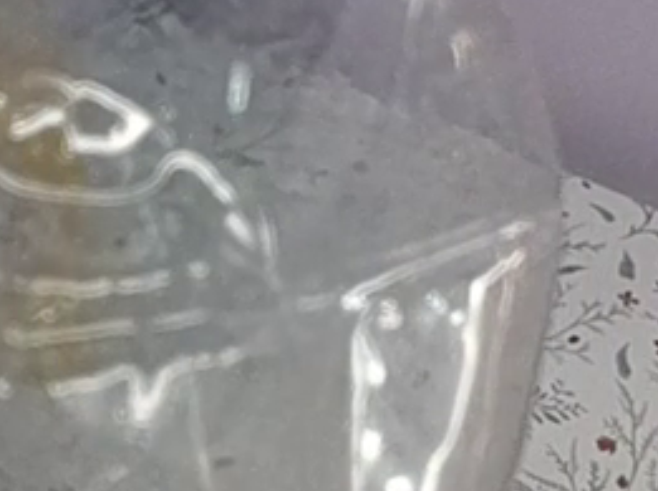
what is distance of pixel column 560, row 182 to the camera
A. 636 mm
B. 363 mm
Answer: A. 636 mm
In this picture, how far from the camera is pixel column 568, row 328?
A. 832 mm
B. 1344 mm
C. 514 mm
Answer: C. 514 mm
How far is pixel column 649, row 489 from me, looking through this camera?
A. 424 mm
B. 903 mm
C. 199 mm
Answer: A. 424 mm
